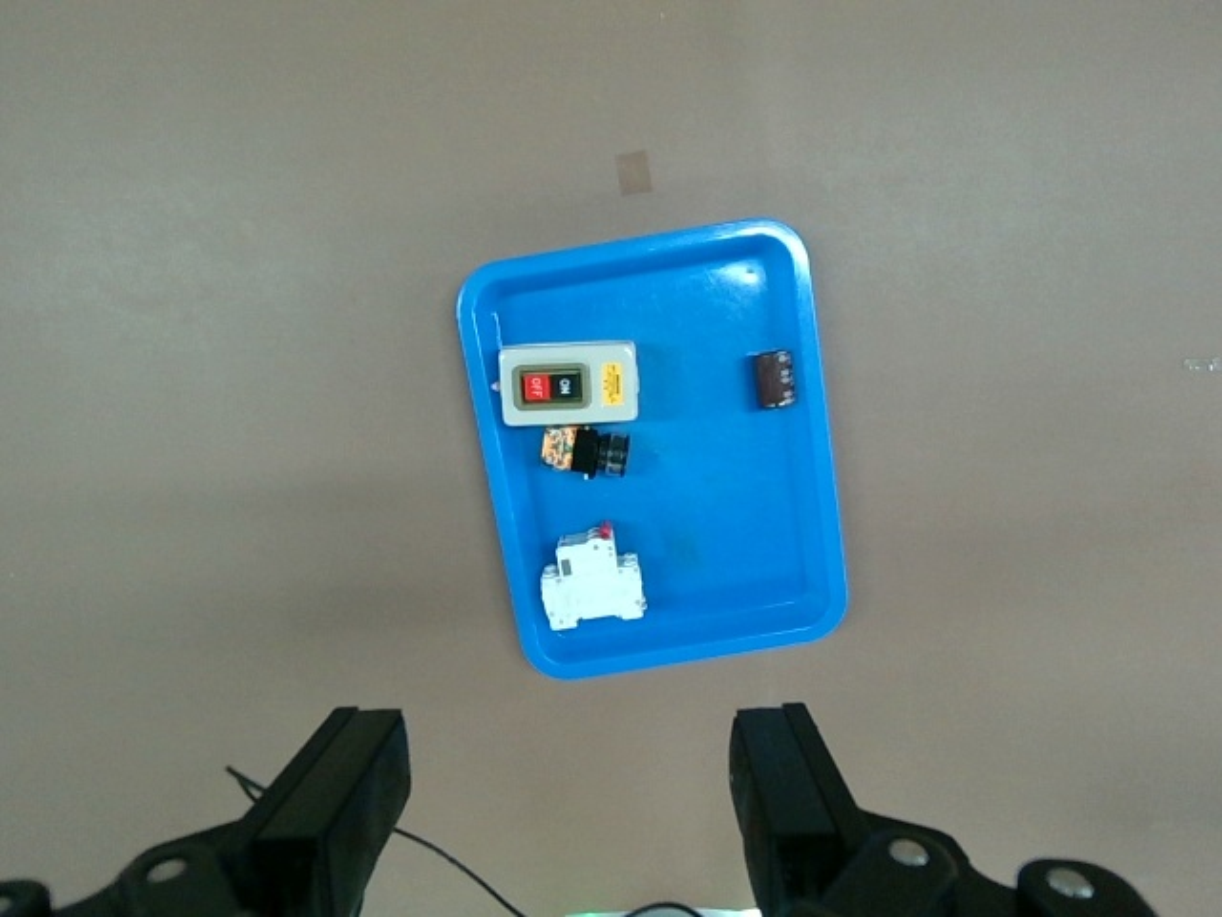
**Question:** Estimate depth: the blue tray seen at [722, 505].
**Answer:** 60.8 cm.

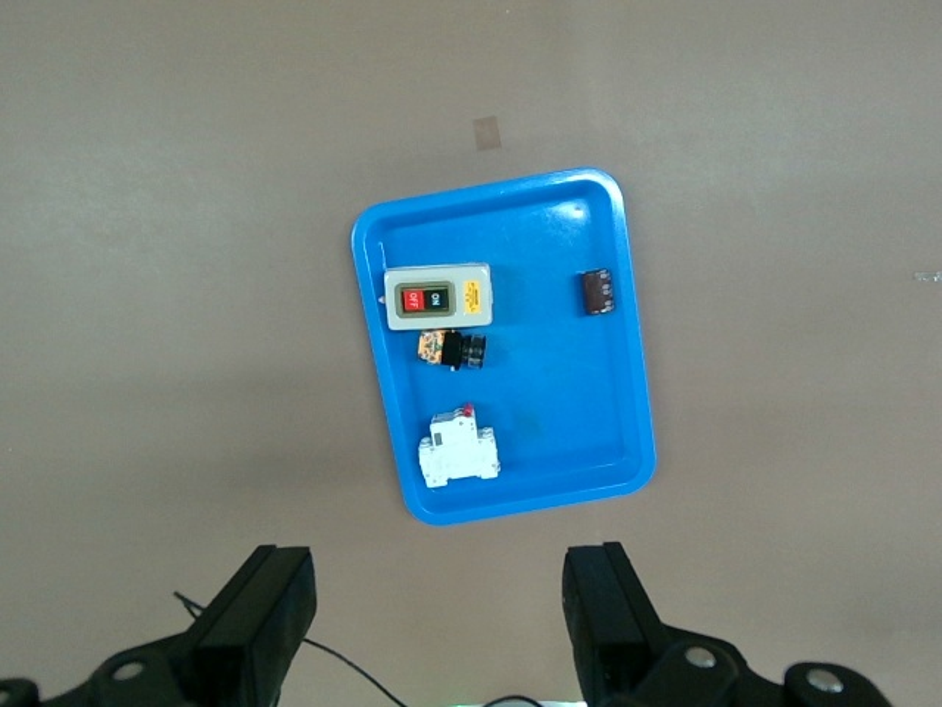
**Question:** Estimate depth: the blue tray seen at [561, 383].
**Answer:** 60.5 cm.

